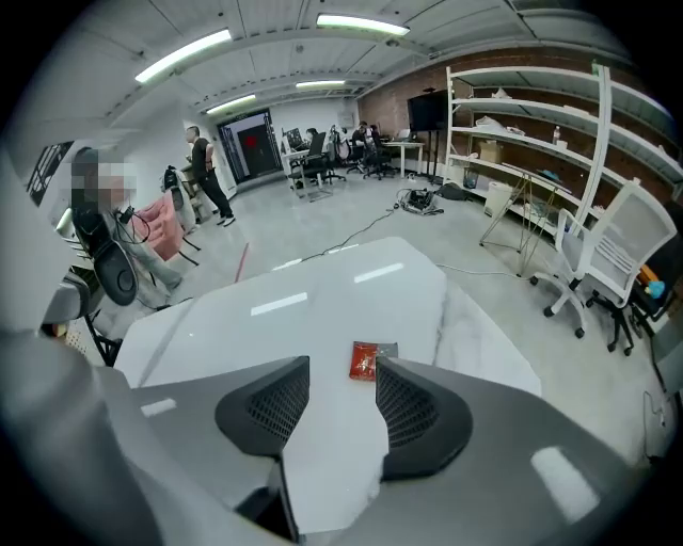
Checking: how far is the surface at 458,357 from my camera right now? 0.199 metres
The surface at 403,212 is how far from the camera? 1.611 metres
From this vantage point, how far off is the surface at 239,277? 1.136 metres
